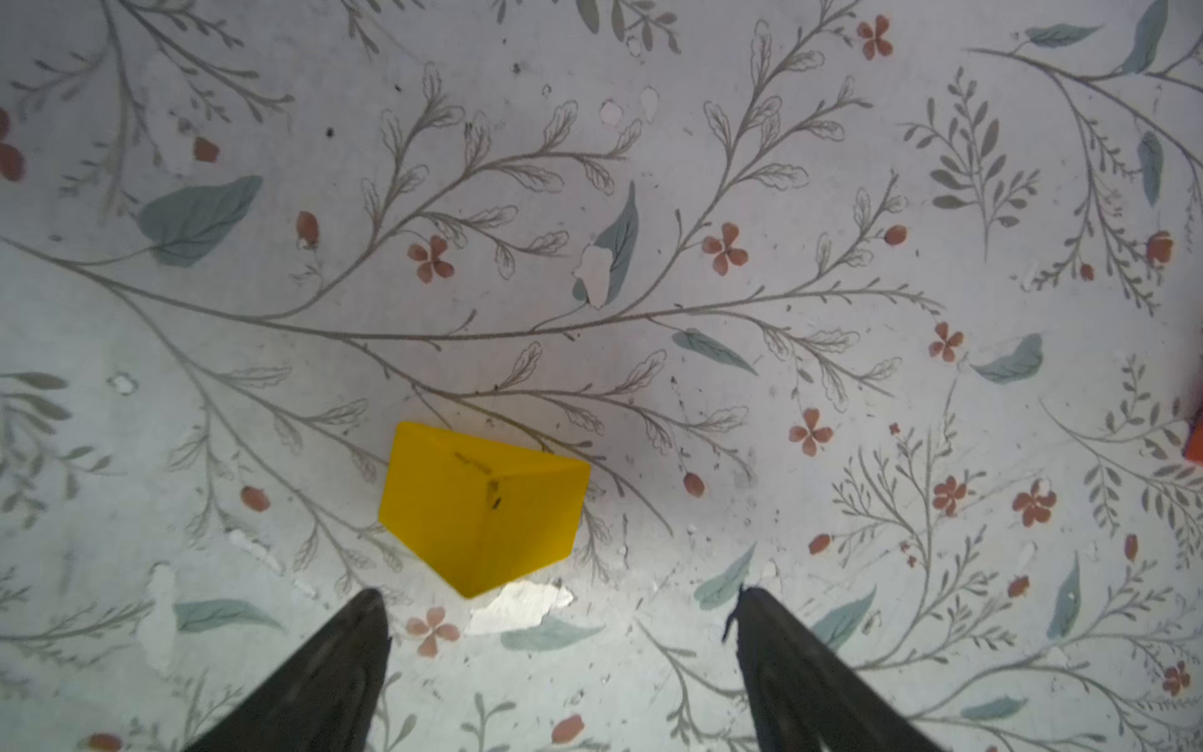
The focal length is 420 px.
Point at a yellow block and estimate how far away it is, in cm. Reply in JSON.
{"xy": [481, 505], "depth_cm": 9.6}
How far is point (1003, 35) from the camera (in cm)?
13.4
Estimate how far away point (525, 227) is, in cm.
12.1
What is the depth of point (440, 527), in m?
0.103
